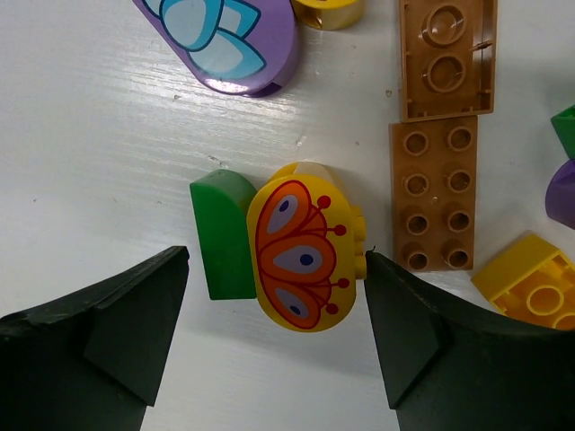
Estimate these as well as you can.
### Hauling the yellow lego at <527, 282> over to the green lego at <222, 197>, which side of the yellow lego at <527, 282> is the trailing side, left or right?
right

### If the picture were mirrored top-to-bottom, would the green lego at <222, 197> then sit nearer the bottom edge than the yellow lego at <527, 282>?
yes

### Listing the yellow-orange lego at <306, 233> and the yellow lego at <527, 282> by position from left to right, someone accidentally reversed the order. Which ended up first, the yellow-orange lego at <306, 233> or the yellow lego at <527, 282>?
the yellow lego

